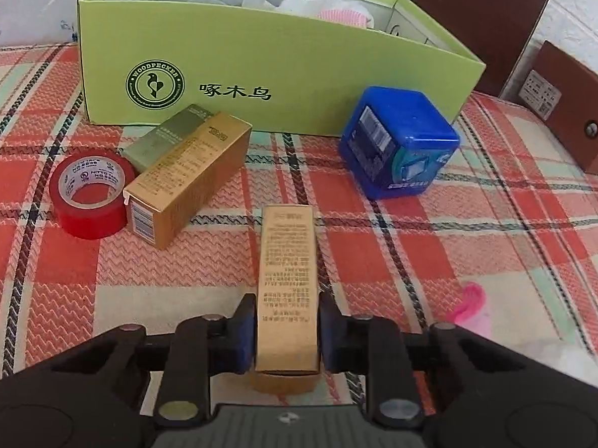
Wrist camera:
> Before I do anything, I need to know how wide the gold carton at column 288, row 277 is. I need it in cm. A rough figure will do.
2cm
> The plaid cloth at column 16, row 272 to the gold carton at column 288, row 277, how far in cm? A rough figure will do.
13cm
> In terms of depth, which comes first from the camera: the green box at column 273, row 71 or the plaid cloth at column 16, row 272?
the plaid cloth
